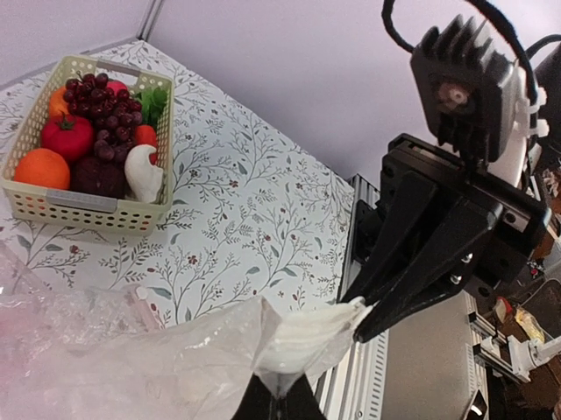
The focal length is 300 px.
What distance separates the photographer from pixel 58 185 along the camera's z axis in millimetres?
277

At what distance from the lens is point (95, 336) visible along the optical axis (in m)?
0.263

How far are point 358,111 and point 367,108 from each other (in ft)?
0.084

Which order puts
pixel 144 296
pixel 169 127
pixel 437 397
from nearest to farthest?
1. pixel 144 296
2. pixel 169 127
3. pixel 437 397

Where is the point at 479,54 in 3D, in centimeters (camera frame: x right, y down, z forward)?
(6.2, -4.6, 6.9)

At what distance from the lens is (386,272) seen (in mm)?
133

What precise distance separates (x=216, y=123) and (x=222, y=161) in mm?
113

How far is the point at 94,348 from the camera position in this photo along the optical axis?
255mm

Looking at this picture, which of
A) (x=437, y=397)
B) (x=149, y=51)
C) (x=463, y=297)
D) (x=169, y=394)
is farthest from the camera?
(x=463, y=297)

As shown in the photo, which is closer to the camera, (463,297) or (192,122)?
(192,122)

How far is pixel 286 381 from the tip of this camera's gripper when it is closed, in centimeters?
2.4

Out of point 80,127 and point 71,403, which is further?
point 80,127

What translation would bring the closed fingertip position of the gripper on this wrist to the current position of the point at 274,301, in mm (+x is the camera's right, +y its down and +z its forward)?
(-5, 89, 331)

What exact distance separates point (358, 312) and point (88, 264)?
0.321 metres

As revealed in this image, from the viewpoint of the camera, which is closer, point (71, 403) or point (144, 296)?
point (71, 403)

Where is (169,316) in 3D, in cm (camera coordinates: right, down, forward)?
(-13.0, 13.3, 32.8)

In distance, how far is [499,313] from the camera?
45.28 inches

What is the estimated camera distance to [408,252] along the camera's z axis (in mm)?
137

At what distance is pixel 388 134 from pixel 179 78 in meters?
0.536

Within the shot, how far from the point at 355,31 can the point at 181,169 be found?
1.605ft

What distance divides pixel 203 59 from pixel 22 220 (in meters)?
0.624

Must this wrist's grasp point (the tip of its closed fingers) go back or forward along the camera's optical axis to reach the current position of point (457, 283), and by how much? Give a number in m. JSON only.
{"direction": "forward", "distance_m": 0.044}

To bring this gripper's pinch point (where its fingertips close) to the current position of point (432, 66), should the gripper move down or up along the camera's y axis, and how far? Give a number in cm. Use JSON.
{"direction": "up", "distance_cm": 9.8}

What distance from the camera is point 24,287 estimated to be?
24.1cm

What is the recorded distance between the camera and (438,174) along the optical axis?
13.6 cm

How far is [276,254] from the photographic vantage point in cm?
48.3

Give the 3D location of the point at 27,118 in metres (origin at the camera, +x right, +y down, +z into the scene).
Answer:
(-0.311, -0.109, 0.271)
